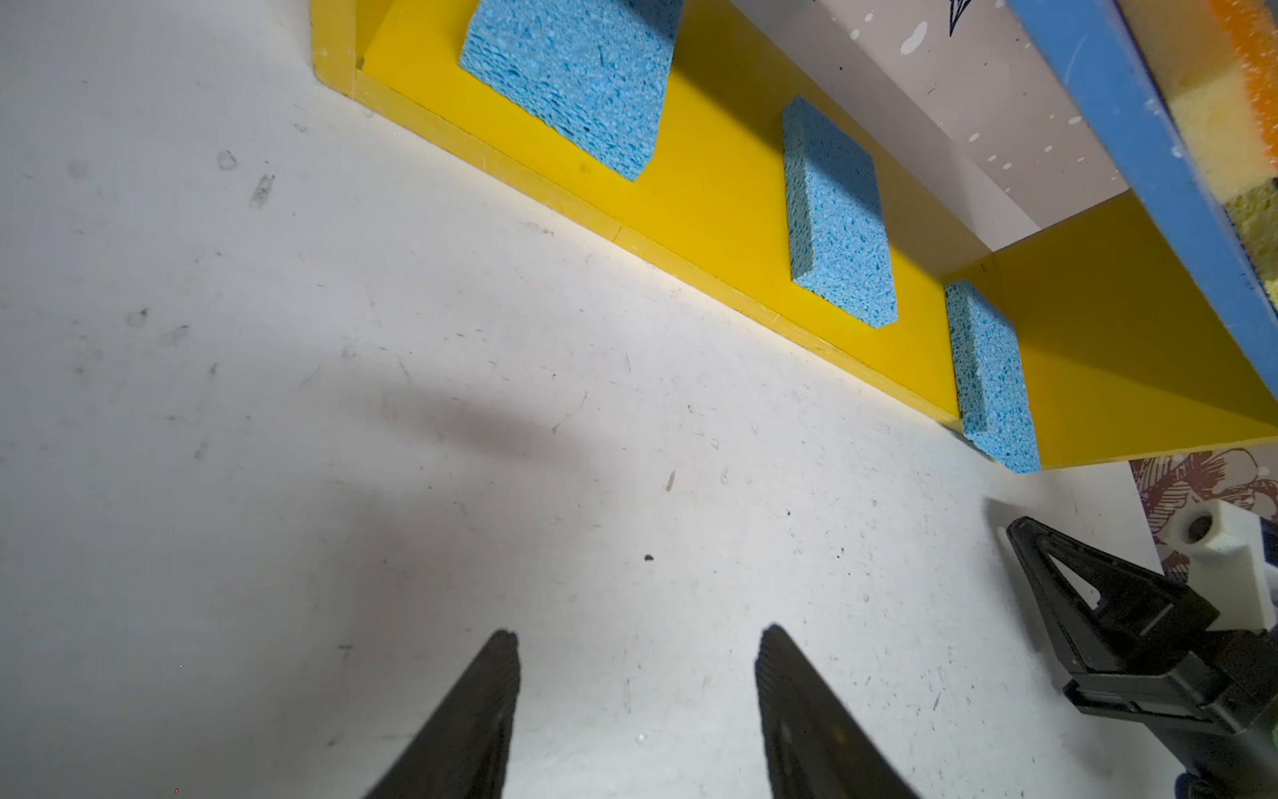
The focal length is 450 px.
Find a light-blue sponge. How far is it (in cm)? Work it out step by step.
Location: (982, 337)
Endpoints: (970, 283), (1005, 465)
Size in pixels = sqrt((1005 - 970)^2 + (465 - 283)^2) = 185 px
Real size: about 12.8 cm
Distance = focal length * real size / size in pixels = 450 * 12.8 / 185 = 31.1 cm
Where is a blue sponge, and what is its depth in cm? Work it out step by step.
Location: (574, 59)
Endpoints: (462, 53), (665, 91)
Size in pixels = sqrt((665 - 462)^2 + (91 - 53)^2) = 207 px
Real size: about 8.3 cm
Distance = focal length * real size / size in pixels = 450 * 8.3 / 207 = 18.0 cm
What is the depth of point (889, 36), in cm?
45.4
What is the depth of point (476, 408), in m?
0.146
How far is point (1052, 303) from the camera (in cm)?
38.2
